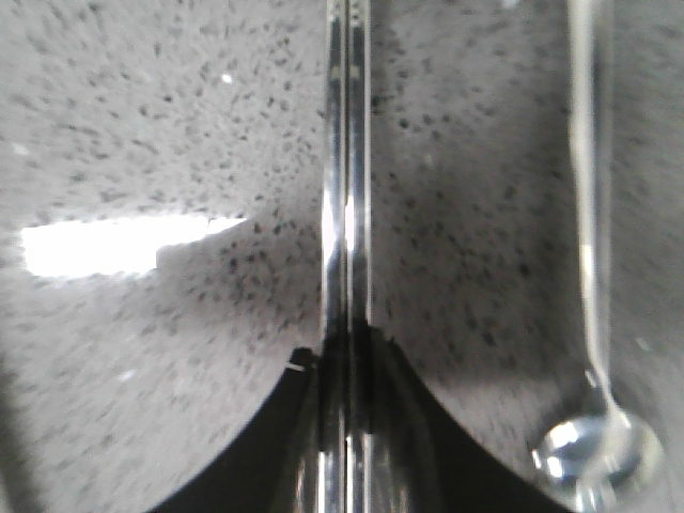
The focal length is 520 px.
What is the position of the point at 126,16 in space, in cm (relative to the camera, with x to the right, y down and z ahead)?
(-4.6, -4.9, 11.5)

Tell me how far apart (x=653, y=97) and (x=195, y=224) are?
11.1 cm

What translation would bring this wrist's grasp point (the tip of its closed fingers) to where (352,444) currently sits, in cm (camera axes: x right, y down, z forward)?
(0.0, 1.6, 0.9)

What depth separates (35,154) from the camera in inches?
4.88

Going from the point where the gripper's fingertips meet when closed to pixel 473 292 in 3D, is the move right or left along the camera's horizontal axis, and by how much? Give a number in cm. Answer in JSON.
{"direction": "right", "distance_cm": 3.2}

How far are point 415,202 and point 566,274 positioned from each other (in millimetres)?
43

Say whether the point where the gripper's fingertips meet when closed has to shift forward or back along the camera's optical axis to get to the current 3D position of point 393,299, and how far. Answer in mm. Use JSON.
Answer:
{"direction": "forward", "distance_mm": 19}

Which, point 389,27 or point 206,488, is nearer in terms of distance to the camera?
point 206,488

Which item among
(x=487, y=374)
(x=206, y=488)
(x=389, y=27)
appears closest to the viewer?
(x=206, y=488)

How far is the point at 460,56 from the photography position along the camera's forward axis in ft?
0.389

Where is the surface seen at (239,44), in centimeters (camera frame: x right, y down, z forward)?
(-2.2, -4.4, 11.7)

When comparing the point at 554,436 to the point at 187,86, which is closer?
the point at 187,86

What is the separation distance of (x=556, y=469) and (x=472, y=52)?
11.5 cm

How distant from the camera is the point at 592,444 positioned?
148 mm

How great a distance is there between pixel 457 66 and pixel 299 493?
0.306ft

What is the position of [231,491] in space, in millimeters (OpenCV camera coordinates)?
(-13, 31, 66)

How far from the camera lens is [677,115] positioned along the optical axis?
123mm

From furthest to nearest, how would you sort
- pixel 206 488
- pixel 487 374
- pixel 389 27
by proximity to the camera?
pixel 487 374 > pixel 389 27 > pixel 206 488

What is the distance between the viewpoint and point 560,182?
127 millimetres

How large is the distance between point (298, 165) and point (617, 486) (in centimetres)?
12.8

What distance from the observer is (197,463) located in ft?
0.486

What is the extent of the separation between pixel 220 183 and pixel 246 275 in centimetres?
2.4

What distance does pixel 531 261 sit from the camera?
0.133m

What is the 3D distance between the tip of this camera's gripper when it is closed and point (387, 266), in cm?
3.2

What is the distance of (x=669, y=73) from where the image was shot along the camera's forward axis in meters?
0.120

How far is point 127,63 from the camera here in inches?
4.65
